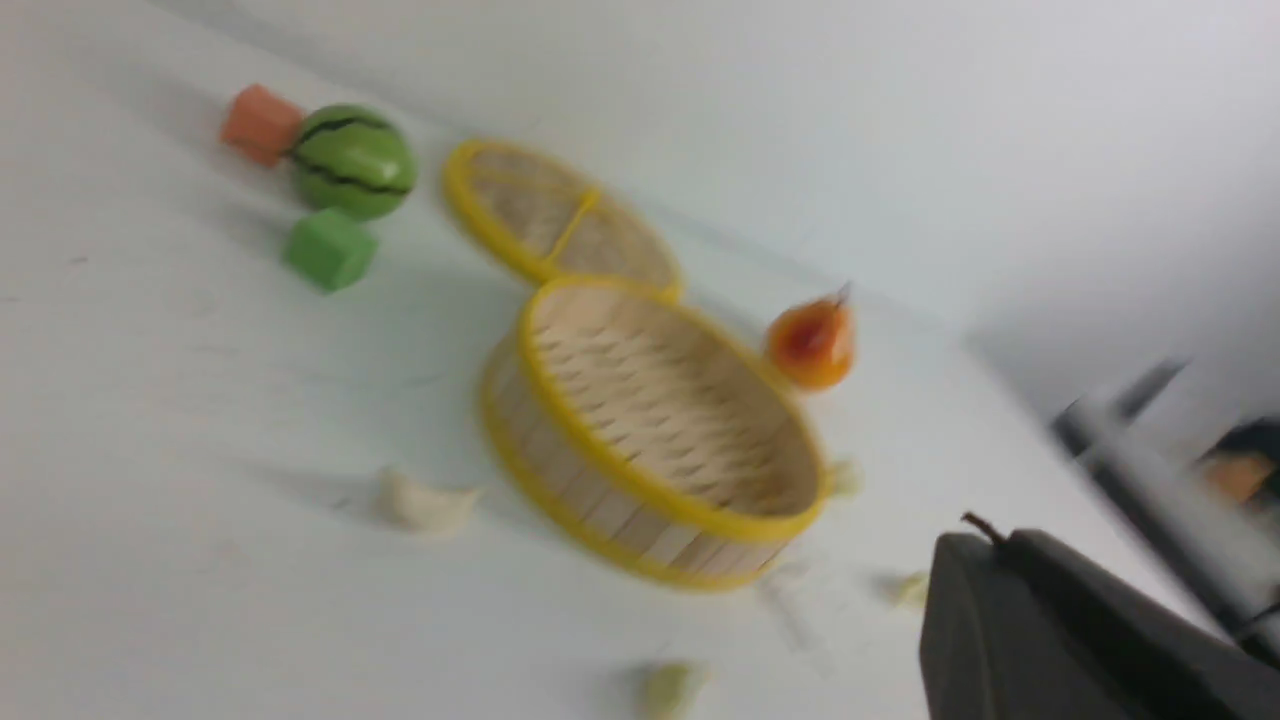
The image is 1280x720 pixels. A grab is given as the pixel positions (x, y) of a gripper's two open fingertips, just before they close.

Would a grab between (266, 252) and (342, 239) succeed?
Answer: Yes

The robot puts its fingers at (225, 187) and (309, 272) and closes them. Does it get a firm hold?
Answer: No

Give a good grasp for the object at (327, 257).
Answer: [[262, 219], [386, 300]]

